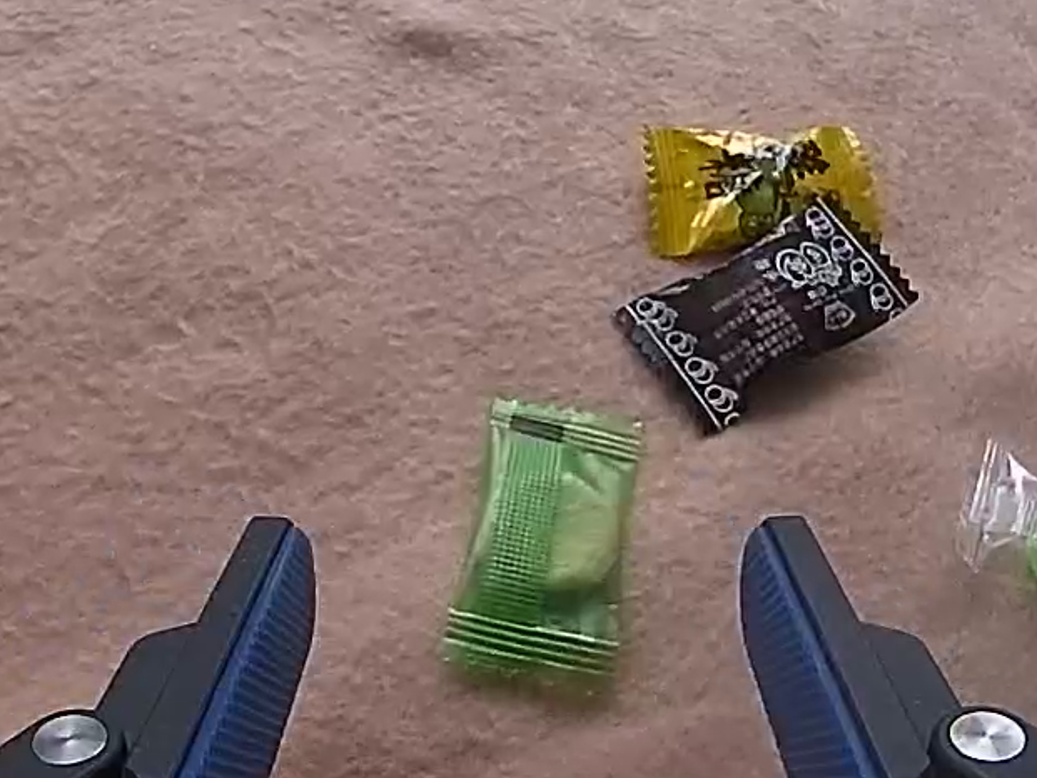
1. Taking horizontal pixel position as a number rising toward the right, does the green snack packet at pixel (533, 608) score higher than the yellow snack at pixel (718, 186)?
no
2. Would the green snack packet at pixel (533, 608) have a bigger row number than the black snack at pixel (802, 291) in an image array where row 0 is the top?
yes
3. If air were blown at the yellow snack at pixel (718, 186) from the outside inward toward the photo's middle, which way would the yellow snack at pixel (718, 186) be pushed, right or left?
left
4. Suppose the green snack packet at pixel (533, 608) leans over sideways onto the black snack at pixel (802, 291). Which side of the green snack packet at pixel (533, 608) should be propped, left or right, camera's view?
right
